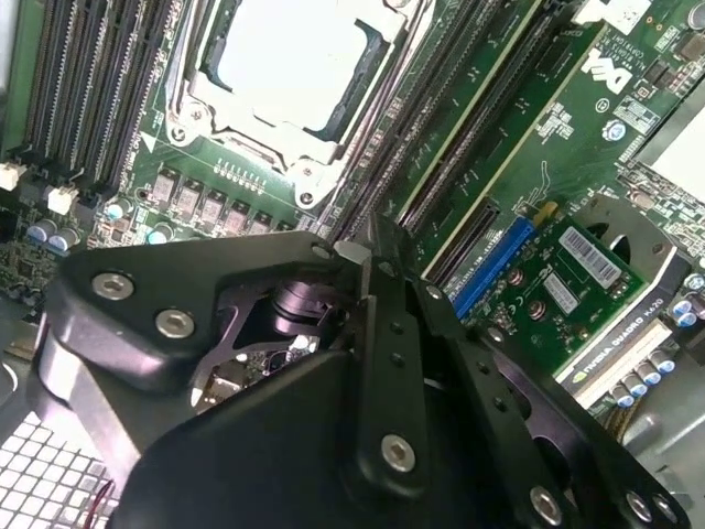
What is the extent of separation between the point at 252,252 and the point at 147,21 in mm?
108

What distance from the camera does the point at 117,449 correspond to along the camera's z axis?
0.206ft

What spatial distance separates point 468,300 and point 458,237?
0.100 feet

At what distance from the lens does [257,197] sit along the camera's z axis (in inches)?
7.23

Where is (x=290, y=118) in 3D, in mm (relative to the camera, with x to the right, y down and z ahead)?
(-22, -53, 162)

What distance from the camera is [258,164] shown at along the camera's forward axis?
0.578 feet

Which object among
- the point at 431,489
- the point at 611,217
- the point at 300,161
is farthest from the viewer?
the point at 300,161

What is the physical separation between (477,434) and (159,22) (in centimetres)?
16.3

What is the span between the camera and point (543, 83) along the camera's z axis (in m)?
0.142

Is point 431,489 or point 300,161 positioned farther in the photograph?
point 300,161

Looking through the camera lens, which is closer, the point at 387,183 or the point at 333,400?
the point at 333,400

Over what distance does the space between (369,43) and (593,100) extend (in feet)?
0.287

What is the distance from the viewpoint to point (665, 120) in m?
0.167

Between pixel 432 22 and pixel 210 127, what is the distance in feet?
0.290

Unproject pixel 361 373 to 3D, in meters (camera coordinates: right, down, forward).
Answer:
(0.002, 0.020, 0.078)

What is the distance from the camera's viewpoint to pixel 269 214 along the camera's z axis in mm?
187

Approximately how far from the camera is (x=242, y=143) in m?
0.169

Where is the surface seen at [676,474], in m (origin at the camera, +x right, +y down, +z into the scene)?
(0.155, 0.102, 0.206)

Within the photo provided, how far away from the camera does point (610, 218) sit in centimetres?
14.7

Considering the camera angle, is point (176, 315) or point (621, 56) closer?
point (176, 315)

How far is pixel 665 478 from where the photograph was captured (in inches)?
8.21

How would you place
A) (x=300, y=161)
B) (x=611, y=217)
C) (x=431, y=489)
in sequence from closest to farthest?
(x=431, y=489) → (x=611, y=217) → (x=300, y=161)

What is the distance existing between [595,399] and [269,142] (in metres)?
0.199
